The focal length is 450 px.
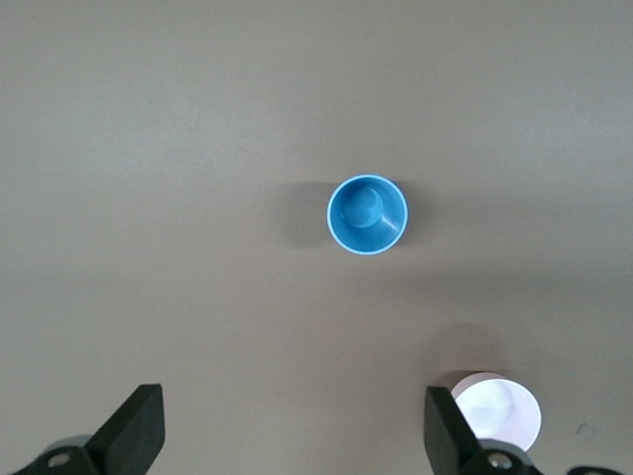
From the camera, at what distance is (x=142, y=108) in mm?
552

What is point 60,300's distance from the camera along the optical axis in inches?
23.31

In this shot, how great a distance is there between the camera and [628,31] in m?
0.52

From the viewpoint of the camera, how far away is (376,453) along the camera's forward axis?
0.61 m

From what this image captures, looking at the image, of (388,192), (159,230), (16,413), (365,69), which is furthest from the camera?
(16,413)

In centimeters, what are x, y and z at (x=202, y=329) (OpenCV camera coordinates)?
(-15.3, 12.3, 59.2)

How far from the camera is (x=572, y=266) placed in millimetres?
564

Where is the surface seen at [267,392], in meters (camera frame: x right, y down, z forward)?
(-0.067, 0.211, 0.602)

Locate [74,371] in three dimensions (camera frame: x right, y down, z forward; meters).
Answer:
(-0.332, 0.185, 0.607)

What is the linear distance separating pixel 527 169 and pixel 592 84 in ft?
0.41

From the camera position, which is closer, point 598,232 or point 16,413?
point 598,232

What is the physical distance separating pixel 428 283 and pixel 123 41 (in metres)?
0.48

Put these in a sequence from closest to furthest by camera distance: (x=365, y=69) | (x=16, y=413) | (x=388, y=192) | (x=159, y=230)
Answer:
(x=388, y=192) < (x=365, y=69) < (x=159, y=230) < (x=16, y=413)

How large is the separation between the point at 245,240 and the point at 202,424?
267mm

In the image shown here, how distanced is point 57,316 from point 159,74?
1.138ft

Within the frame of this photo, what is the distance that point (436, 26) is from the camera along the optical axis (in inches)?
20.77

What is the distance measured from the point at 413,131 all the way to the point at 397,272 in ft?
0.59

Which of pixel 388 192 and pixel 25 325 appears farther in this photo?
pixel 25 325

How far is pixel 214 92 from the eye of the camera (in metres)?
0.55

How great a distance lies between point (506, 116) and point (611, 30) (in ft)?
0.50

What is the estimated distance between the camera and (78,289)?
0.59 metres

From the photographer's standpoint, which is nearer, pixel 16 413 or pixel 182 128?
pixel 182 128

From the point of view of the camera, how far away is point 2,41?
1.791 ft
